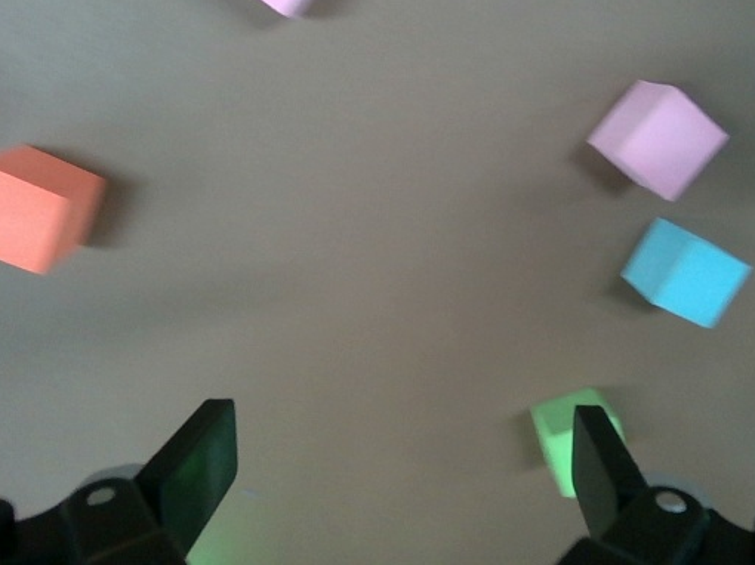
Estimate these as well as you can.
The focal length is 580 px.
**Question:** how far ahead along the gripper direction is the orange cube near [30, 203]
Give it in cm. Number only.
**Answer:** 22.6

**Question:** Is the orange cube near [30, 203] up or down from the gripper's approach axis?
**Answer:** up

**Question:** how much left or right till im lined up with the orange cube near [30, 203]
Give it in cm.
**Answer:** 26.9 left

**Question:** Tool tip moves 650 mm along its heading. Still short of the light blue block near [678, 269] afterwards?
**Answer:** No

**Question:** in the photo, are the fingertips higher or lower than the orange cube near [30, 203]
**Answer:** Lower

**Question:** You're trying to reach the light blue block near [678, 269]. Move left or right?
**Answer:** right

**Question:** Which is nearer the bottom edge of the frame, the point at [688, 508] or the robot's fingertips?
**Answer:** The point at [688, 508]

